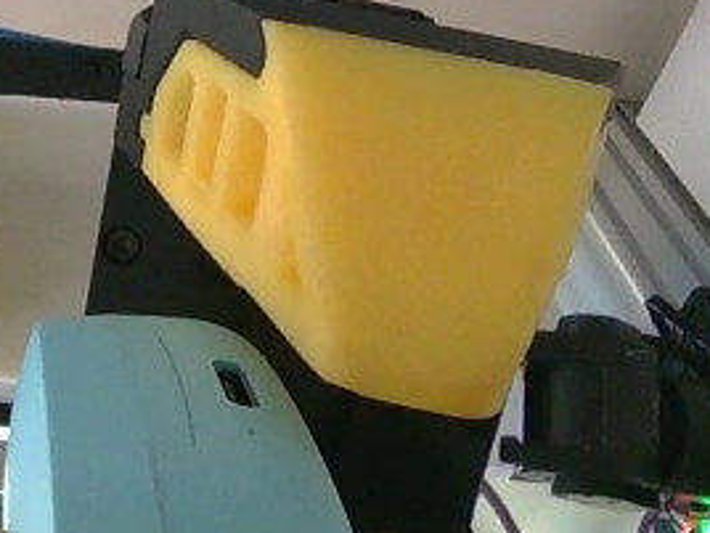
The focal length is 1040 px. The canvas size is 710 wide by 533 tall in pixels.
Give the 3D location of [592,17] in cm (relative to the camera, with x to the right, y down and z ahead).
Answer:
(16.6, -17.7, 76.6)

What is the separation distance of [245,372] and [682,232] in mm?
619

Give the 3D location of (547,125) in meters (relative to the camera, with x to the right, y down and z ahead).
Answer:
(0.018, -0.014, 0.104)

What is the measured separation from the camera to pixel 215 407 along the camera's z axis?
8.9 cm

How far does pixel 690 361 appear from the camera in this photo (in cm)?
61.3

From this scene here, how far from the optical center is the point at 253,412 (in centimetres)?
9.0

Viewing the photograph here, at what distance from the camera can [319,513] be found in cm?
8.3

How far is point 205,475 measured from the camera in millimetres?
82

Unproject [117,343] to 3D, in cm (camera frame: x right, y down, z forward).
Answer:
(-2.2, 0.7, 9.6)

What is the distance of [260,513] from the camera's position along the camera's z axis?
0.265 ft

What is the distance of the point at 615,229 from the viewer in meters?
0.749

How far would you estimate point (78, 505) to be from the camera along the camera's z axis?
76mm

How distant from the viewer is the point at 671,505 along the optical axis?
60.7cm

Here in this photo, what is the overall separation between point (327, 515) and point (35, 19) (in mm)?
679
